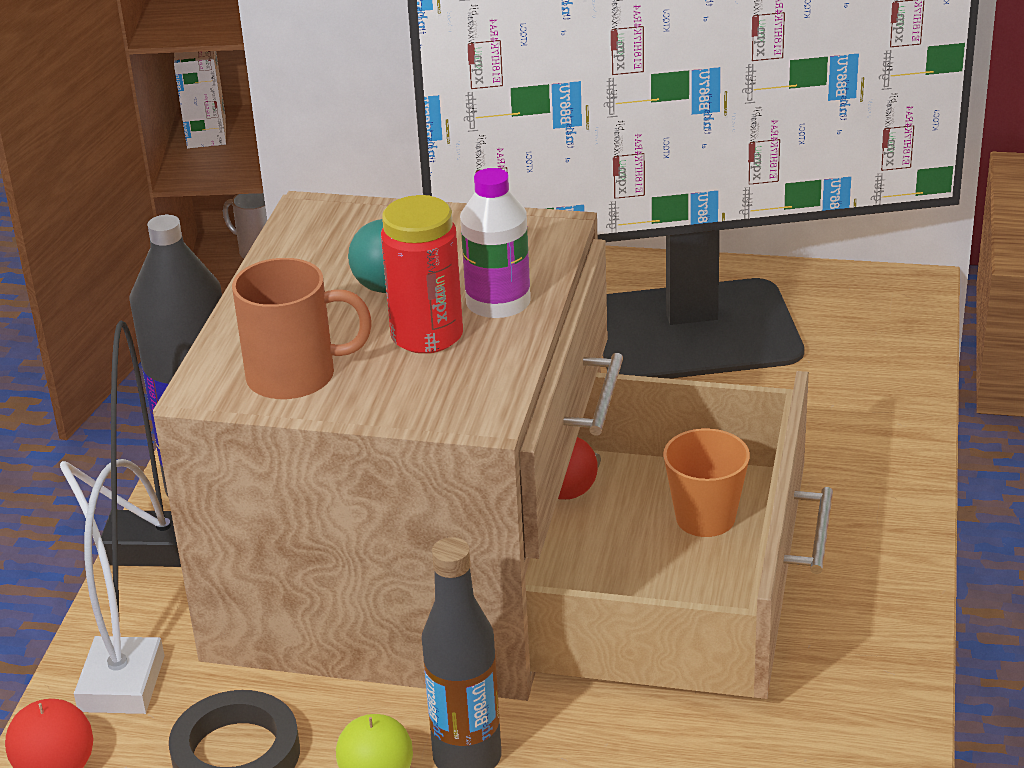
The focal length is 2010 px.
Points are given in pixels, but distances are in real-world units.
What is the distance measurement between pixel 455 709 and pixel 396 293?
1.165 feet

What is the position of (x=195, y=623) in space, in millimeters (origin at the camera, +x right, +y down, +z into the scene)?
(-288, 218, 1826)

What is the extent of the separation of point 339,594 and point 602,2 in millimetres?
662

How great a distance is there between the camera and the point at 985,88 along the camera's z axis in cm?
221.1

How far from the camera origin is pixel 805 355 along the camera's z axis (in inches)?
87.11

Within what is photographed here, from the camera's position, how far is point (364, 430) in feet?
5.448

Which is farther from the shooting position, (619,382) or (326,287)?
(619,382)

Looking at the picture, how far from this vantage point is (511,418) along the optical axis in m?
1.666

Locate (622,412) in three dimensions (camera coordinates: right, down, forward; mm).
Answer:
(111, 29, 2025)

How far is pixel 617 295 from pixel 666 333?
0.316ft

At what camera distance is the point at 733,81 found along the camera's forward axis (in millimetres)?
2078

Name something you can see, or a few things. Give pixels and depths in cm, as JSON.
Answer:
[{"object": "cup", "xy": [706, 479], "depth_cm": 188.6}, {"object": "bottle", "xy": [460, 666], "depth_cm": 164.3}]

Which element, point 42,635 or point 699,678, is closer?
point 699,678

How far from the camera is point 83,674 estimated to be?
1.808 m

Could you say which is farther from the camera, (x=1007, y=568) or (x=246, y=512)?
(x=1007, y=568)

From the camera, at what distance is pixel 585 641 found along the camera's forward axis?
1.768 metres

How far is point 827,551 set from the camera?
6.369ft

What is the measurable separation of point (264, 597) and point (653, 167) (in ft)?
2.142
